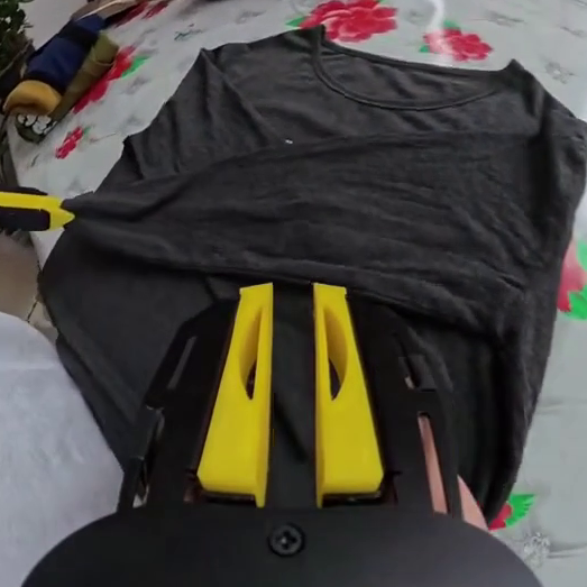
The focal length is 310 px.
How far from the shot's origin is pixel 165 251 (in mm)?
351

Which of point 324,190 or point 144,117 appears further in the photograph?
point 144,117

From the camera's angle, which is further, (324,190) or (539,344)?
(324,190)

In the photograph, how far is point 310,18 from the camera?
1.397 ft

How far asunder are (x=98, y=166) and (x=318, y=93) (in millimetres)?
397

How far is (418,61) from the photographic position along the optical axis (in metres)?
0.336

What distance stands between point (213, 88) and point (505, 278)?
0.443m

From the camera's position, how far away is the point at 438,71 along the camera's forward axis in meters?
0.320

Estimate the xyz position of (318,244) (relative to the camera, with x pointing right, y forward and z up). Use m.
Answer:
(0.024, 0.298, 0.047)

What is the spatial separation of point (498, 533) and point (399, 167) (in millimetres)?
348

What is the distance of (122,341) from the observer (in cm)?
33.3

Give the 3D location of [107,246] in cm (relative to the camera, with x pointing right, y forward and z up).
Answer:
(-24.2, 36.3, 6.2)

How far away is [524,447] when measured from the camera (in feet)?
0.648

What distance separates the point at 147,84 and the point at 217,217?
41.8cm

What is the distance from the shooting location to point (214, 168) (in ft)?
1.192

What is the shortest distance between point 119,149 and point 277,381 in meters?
0.475

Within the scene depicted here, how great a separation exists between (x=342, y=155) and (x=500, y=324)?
22.6cm

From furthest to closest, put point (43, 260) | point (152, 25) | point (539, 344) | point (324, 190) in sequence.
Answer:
point (152, 25) > point (43, 260) > point (324, 190) > point (539, 344)

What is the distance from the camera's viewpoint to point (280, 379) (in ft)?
0.891

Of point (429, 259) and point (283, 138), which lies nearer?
point (429, 259)

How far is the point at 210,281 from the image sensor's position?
32.3 centimetres

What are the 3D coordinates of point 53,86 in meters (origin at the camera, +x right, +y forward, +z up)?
(-0.544, 0.498, 0.481)

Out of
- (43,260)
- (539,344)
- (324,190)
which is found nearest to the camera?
(539,344)
